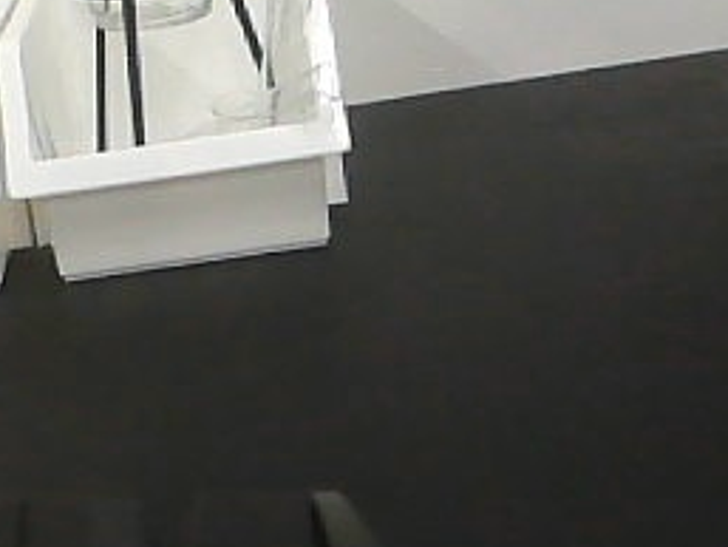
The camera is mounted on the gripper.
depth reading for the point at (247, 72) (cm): 71.3
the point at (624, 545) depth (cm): 43.1
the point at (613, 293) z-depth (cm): 58.4
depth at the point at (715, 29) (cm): 85.9
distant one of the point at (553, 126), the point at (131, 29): point at (553, 126)
